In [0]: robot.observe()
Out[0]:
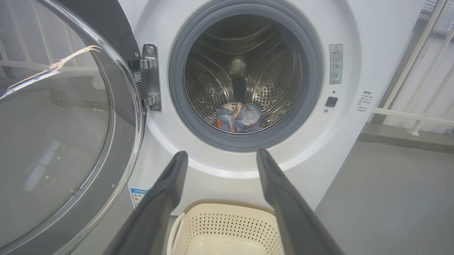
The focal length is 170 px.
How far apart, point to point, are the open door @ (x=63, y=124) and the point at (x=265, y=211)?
48.8cm.
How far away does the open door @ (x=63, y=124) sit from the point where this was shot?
20.3cm.
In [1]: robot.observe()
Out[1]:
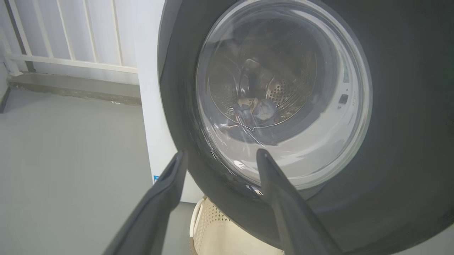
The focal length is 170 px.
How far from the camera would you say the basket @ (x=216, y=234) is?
54.9cm.
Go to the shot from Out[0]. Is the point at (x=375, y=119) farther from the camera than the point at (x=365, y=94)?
Yes.
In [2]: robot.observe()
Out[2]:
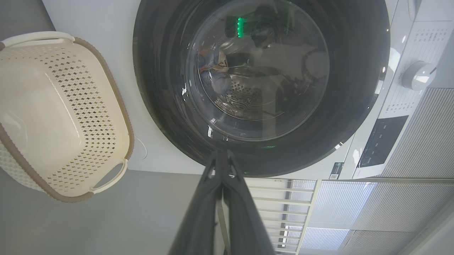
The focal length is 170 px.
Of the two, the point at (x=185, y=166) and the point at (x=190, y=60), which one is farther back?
The point at (x=185, y=166).
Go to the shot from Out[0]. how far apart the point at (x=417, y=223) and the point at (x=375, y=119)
96.9cm.
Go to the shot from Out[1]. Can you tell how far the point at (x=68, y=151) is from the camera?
78.8cm.
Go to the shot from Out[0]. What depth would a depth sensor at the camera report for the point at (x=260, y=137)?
46.0cm.
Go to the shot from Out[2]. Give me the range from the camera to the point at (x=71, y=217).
42.4cm.
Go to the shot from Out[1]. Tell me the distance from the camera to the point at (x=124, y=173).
71.8cm.
